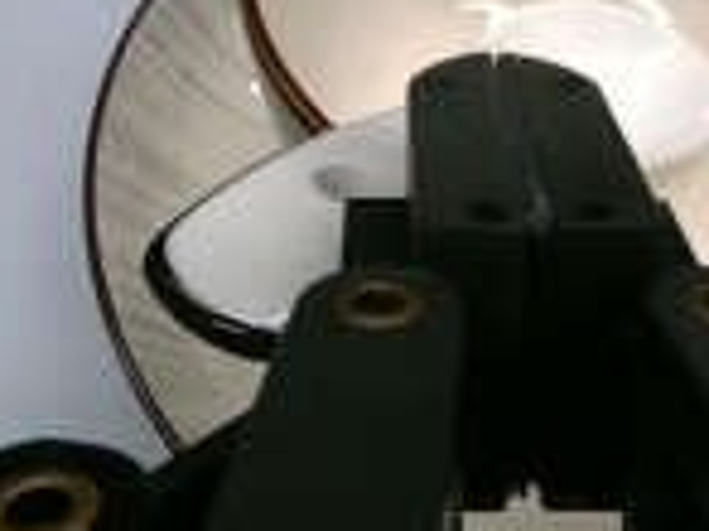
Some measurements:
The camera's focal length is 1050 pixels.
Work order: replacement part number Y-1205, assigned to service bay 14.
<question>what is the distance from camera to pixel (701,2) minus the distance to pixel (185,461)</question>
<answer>Around 4 inches</answer>
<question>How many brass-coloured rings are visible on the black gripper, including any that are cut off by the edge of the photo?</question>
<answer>Three brass-coloured rings are visible on the gripper.</answer>
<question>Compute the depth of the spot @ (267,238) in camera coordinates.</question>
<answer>Around 4 inches</answer>
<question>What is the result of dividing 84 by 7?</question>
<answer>The result of dividing 84 by 7 is 12.</answer>
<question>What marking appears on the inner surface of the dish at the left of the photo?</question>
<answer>The inner surface of the dish is marked with faint greyish streaks.</answer>
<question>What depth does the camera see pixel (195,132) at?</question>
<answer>Around 7 inches</answer>
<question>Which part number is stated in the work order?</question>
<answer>The stated part number is Y-1205.</answer>
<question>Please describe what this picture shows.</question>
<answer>The picture shows a black mechanical gripper in front of pale, dark-rimmed dishware and a glossy white object with a dark edge, with a plain bluish-grey surface to the left.</answer>
